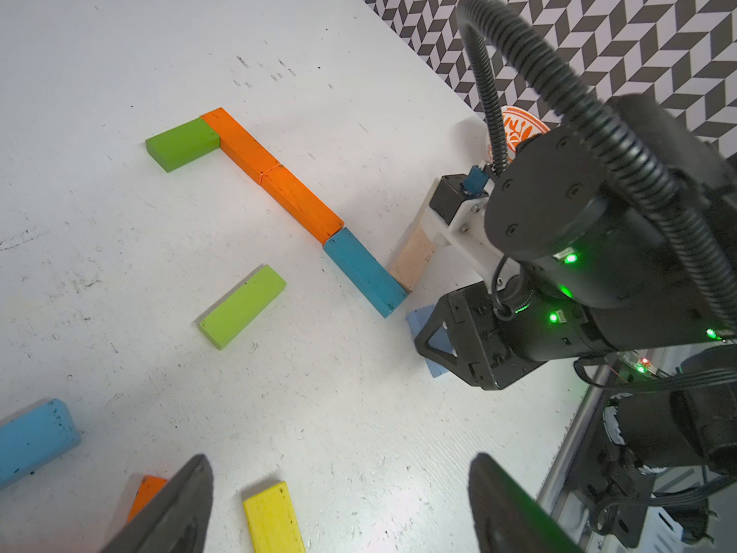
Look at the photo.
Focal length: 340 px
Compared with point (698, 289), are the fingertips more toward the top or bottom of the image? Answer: bottom
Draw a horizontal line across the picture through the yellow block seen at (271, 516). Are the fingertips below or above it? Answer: above
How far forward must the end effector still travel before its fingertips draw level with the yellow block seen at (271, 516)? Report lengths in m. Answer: 0.064 m
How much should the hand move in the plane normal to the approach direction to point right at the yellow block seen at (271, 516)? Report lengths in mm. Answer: left 35 mm, then down 140 mm
